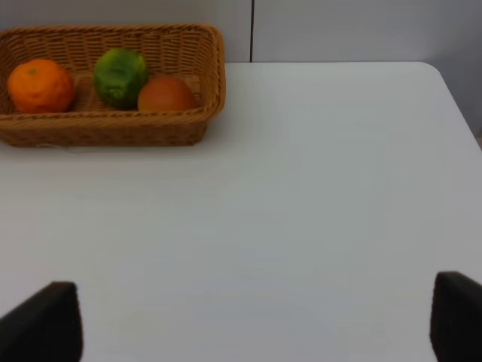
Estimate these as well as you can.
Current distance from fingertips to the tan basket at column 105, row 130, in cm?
About 43.5 centimeters.
